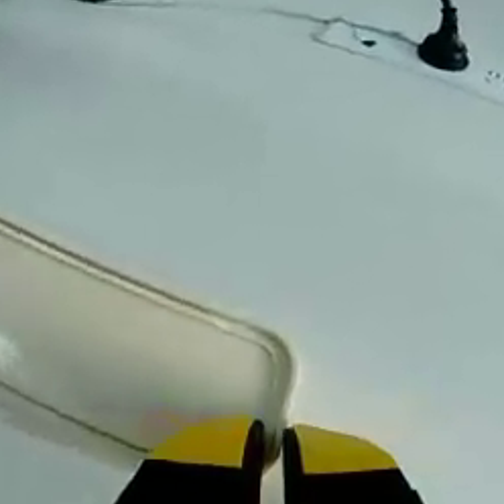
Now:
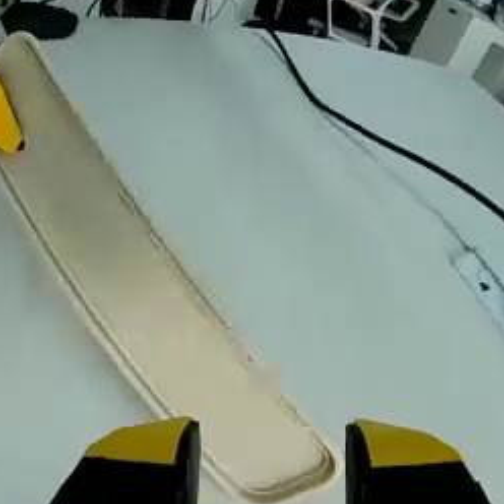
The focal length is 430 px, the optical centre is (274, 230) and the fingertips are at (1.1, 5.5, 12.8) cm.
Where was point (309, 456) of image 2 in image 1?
[258, 362]
